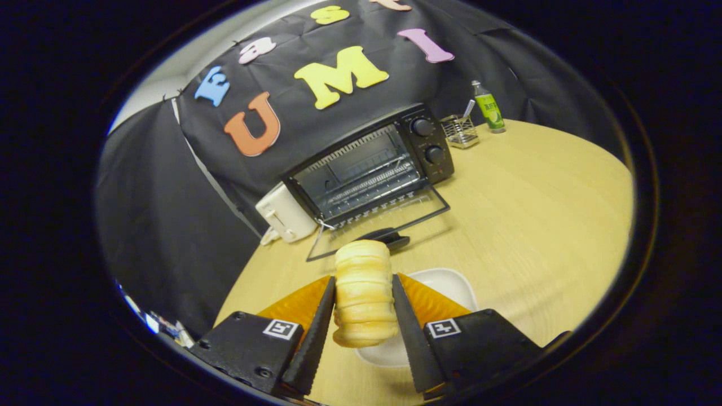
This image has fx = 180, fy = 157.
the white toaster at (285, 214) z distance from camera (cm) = 44.3
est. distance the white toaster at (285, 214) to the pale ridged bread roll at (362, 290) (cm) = 38.8
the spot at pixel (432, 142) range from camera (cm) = 29.9
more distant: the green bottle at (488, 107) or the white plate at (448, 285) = green bottle
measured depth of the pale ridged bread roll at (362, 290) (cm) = 11.7
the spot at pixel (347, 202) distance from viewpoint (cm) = 42.6
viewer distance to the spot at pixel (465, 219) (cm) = 25.8
